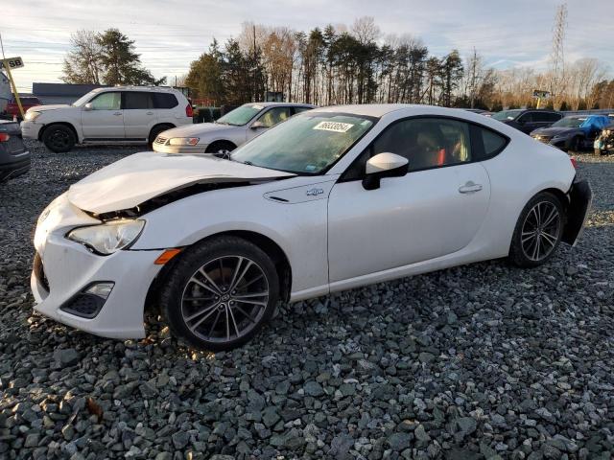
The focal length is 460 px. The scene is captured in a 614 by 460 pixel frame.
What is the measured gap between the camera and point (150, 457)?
80.6 inches

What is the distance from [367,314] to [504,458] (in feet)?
4.69

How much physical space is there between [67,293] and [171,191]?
0.83 m

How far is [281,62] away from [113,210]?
5882cm

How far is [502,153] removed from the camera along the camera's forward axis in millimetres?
3920

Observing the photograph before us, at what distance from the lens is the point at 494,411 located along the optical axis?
2.40 metres

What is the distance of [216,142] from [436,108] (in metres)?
6.37

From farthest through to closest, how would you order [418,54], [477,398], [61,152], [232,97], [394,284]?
[418,54] → [232,97] → [61,152] → [394,284] → [477,398]

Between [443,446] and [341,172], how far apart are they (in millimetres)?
1764

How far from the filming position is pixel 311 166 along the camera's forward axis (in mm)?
3254

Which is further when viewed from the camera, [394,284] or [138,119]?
[138,119]

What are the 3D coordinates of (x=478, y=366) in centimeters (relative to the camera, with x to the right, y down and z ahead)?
(104, 83, 279)

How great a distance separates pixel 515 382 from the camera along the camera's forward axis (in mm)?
2635

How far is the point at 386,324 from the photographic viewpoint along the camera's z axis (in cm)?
327

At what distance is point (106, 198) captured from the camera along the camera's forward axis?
9.45 feet

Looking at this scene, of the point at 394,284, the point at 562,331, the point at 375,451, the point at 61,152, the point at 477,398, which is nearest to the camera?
the point at 375,451

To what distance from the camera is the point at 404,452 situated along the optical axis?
2.11m

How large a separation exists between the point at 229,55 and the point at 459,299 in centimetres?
5201

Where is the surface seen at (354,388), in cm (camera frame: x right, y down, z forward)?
(26, 88, 256)

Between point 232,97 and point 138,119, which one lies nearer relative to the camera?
point 138,119

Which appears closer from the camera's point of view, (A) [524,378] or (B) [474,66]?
(A) [524,378]

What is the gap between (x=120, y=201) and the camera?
9.04 ft

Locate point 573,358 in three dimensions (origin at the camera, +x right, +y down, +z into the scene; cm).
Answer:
(167, 81, 289)
